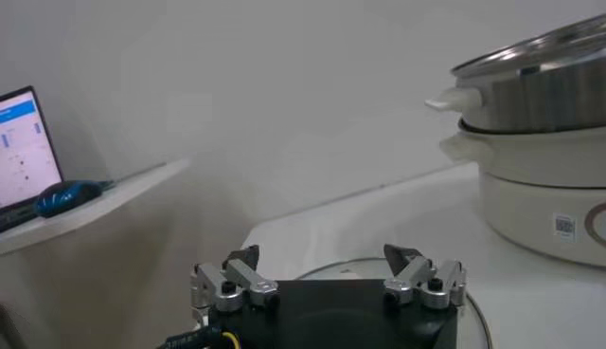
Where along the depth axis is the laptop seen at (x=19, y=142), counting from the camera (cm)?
approx. 69.2 centimetres
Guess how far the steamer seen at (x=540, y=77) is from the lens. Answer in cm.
approx. 26.8 centimetres
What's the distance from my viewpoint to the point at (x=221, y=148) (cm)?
approx. 73.7 centimetres
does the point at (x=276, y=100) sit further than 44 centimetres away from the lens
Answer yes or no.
yes
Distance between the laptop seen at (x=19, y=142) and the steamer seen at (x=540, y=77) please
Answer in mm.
approx. 940 millimetres
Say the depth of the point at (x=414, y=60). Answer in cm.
approx. 64.6 centimetres
